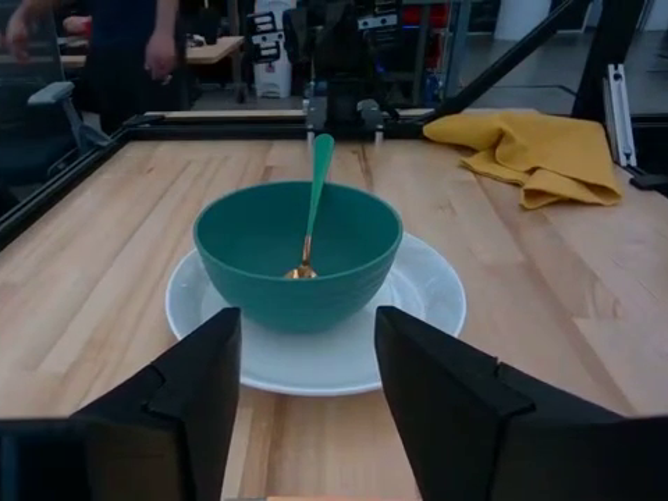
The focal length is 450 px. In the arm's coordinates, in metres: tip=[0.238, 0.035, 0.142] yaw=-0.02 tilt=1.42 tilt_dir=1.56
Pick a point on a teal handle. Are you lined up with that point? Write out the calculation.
Teal handle: at (313, 209)
Going straight down, the gripper lands: below the image
Offset right in the image ≈ 0.020 m
Offset up in the image ≈ 0.257 m
Image right, in the arm's axes = (cos(yaw), sin(yaw)) = (cos(-0.02), sin(-0.02)) = (1.000, -0.020)
Image up, in the arm's axes = (-sin(yaw), cos(yaw)) = (0.020, 1.000)
Move = offset right * image right + offset up * image up = 0.020 * (1.000, -0.020) + 0.257 * (0.020, 1.000) = (0.025, 0.257) m
New position = tip + move = (0.238, 0.035) + (0.025, 0.257) = (0.263, 0.292) m
Length of the move = sqrt(0.025^2 + 0.257^2) = 0.258 m
Lined up (within 0.02 m)? 0.258 >= 0.02, so no
